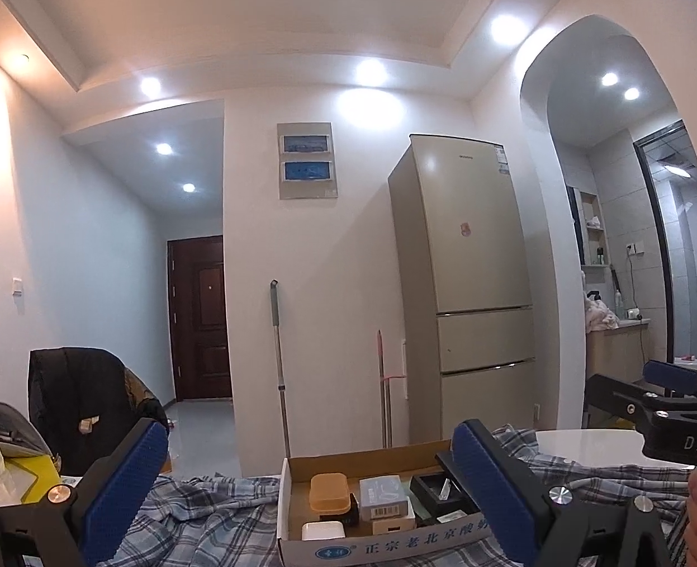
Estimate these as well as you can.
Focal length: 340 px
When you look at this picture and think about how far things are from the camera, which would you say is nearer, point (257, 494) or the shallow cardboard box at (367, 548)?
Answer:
The shallow cardboard box at (367, 548).
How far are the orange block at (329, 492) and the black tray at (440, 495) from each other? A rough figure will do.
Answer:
127 millimetres.
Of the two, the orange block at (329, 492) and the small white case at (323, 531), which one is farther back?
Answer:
The orange block.
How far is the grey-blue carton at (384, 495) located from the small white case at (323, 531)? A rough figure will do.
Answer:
75 millimetres.
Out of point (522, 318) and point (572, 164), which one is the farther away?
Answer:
Point (572, 164).
